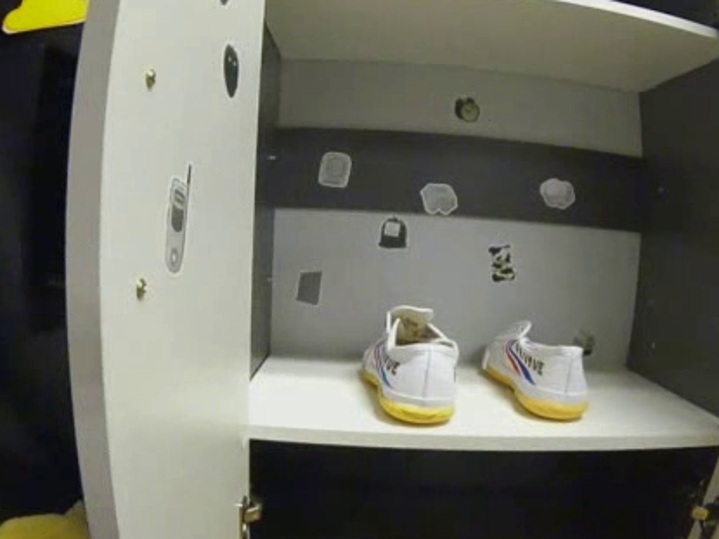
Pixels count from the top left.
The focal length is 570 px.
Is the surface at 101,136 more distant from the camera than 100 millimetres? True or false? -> True
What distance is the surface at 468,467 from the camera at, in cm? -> 67.9 centimetres or so.
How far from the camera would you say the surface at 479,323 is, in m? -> 0.707 metres, roughly.
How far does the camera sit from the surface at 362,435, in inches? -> 16.5 inches.
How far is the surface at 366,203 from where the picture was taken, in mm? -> Its depth is about 712 millimetres.
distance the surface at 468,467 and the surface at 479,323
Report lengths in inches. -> approx 8.5 inches
